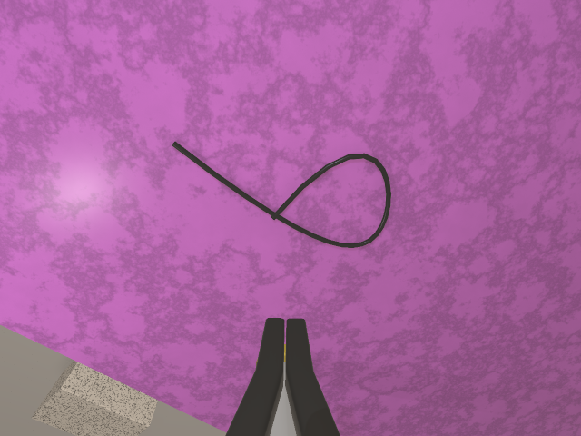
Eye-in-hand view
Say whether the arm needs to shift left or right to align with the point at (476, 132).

Right.

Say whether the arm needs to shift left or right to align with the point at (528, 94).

Right.

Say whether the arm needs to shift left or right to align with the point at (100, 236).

Left.

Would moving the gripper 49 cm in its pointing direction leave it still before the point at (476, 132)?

No.

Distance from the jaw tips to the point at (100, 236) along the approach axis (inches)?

About 9.7 in.

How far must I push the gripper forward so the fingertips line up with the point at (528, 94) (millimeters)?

About 284 mm.

